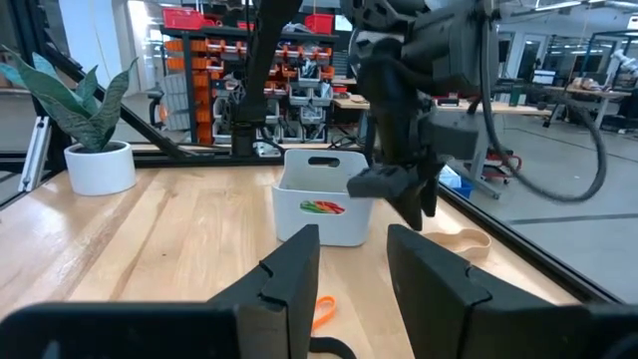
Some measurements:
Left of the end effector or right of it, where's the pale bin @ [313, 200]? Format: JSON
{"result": "left"}
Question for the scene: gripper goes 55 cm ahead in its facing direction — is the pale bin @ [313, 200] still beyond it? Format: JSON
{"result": false}
